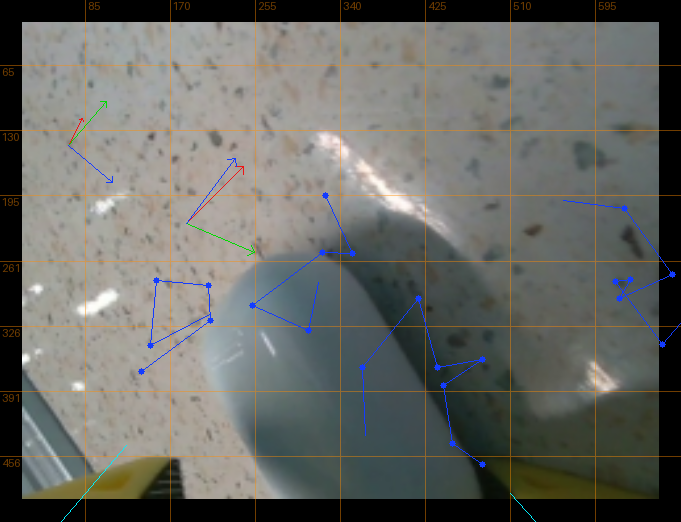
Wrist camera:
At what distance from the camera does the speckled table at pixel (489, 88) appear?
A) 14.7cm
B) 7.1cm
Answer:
B)
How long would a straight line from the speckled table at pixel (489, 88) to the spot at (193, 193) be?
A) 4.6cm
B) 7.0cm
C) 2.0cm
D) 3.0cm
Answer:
B)
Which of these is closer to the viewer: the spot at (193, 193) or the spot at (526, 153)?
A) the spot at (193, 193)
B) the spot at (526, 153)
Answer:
B)
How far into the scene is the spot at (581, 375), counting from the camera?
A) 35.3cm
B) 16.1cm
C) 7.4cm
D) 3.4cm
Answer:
C)
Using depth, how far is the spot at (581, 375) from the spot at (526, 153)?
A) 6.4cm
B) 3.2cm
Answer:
B)
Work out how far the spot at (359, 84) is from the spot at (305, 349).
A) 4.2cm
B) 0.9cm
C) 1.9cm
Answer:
A)
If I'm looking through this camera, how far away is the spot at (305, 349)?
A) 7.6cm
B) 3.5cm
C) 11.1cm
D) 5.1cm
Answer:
A)
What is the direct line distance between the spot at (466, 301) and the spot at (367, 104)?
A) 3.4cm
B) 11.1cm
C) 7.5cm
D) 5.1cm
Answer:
A)
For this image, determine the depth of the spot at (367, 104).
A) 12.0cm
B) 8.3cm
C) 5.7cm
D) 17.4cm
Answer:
B)
